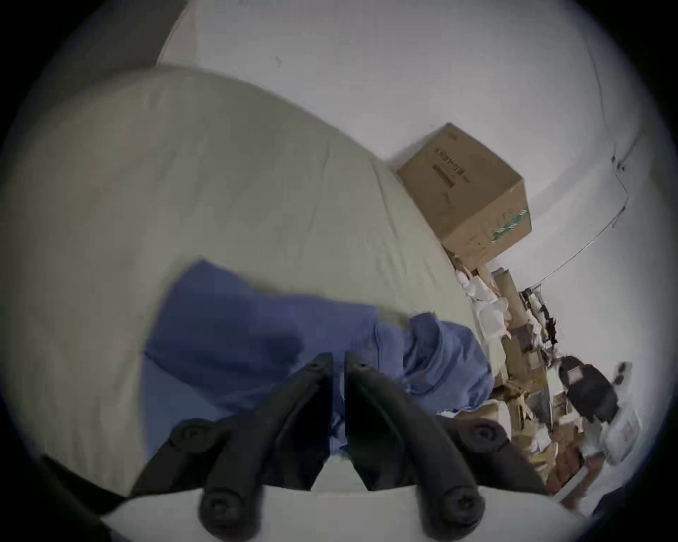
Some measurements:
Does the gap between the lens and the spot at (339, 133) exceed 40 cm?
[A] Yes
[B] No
A
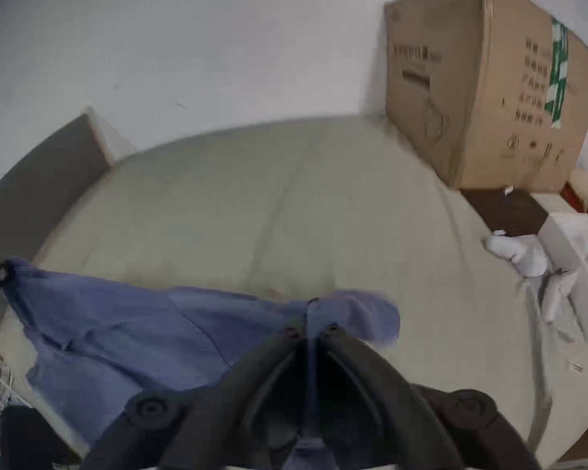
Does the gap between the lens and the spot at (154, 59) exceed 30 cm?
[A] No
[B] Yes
B
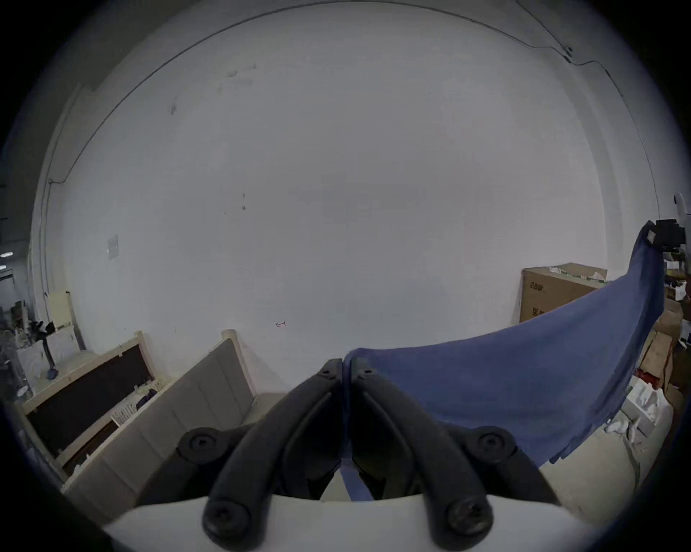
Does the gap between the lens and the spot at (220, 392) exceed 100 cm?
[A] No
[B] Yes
A
